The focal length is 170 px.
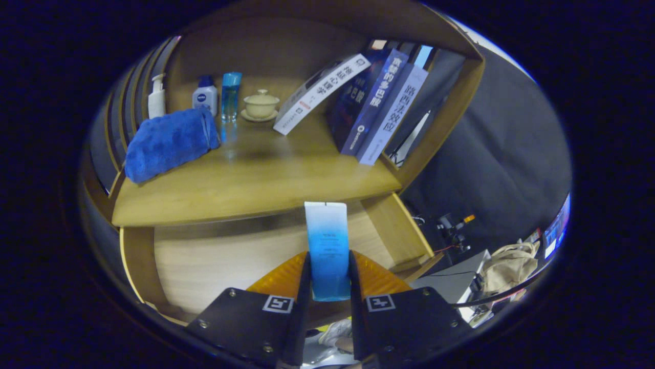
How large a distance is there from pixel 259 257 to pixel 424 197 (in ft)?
3.545

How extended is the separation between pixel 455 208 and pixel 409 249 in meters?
0.742

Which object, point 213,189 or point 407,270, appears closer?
point 213,189

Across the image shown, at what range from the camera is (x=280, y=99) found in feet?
1.267

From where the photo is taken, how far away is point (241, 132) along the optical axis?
0.300 metres

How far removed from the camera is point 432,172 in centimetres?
97.6

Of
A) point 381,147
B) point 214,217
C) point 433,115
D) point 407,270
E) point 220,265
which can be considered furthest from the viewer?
point 433,115

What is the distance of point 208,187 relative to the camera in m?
0.189

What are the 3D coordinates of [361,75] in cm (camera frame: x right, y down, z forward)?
(6.0, -26.9, 25.6)

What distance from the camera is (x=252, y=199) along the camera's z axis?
0.202m

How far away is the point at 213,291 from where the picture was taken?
179 millimetres

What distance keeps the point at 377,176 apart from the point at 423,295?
0.284m

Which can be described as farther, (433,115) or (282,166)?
(433,115)

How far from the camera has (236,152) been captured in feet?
0.835

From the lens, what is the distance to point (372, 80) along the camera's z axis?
8.80 inches

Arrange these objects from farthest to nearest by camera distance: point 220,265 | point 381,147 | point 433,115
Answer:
1. point 433,115
2. point 381,147
3. point 220,265

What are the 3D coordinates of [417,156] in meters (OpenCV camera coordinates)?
(0.163, -0.075, 0.282)

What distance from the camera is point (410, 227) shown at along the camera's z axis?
0.289m

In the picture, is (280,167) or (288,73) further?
(288,73)

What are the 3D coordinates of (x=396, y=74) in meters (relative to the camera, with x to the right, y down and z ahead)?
(0.109, -0.226, 0.199)

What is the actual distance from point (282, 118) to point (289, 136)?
5.1cm

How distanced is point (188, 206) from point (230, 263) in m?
0.144

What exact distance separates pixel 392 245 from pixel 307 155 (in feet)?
0.911
